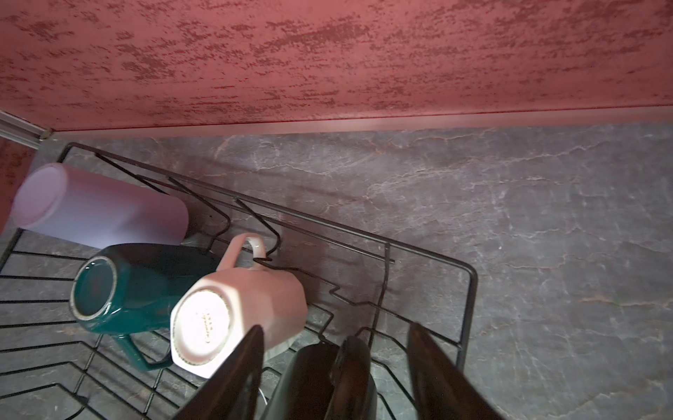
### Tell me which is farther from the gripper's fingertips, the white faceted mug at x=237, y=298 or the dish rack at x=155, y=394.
dish rack

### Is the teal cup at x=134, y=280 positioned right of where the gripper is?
no

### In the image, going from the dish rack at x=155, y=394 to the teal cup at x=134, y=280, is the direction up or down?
up

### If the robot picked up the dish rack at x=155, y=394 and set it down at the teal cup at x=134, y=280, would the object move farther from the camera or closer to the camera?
closer

